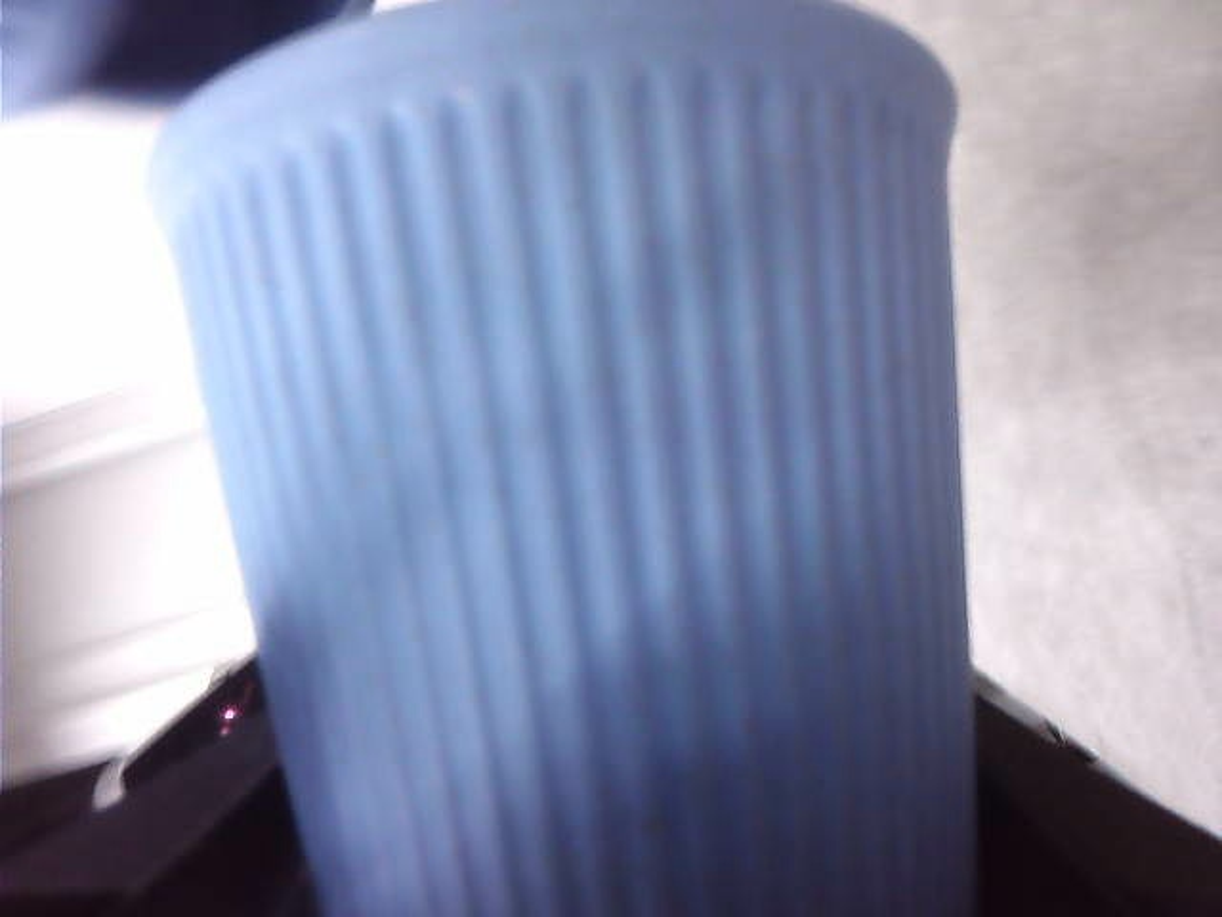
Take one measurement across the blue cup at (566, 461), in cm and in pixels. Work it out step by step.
Actual size ≈ 6.2 cm
Edges: (221, 472), (956, 449)
Size in pixels = √((956 − 221)² + (472 − 449)²) = 735 px
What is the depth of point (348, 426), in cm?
6.1
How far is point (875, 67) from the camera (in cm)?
6.3
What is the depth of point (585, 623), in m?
0.061
